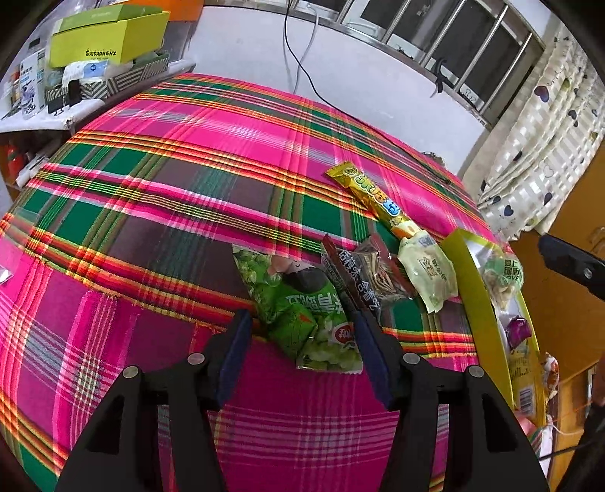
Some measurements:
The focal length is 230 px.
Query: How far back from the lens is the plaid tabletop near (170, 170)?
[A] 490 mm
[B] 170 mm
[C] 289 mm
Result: B
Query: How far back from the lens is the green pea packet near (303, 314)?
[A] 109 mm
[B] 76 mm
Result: A
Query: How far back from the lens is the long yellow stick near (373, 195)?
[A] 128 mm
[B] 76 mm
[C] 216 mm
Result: C
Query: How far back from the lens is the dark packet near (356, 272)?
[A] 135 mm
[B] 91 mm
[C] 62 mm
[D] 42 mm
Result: A
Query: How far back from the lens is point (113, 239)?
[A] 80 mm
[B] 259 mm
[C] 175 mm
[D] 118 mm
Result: D
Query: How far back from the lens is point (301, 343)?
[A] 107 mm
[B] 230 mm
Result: A
